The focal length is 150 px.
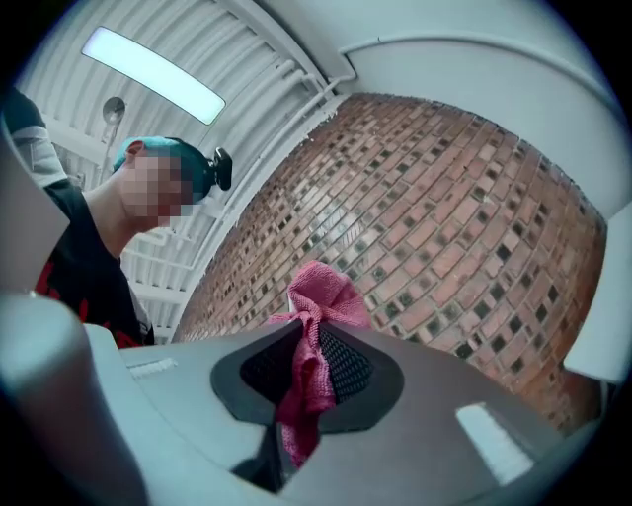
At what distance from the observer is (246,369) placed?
0.179 ft

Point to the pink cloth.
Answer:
[321, 296]

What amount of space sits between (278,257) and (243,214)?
685 mm

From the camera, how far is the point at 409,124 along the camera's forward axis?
555 millimetres

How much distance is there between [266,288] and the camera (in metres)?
0.79

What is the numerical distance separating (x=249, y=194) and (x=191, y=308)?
161.9 cm

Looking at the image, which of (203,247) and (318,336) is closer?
(318,336)

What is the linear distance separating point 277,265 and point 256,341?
0.73 metres

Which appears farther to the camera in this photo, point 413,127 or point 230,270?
point 230,270

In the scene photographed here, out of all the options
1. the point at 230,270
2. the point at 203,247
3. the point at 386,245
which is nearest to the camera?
the point at 386,245

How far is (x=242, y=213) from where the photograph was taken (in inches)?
48.40

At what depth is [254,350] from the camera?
64 mm

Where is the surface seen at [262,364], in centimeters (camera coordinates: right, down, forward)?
(-2.8, 6.2, 6.5)

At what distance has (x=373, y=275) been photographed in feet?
1.64

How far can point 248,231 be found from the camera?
1.07m

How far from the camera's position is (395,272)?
0.46 metres

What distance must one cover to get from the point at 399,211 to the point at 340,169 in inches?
15.74

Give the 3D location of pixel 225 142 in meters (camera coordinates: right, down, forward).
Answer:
(-0.694, -0.819, 0.922)
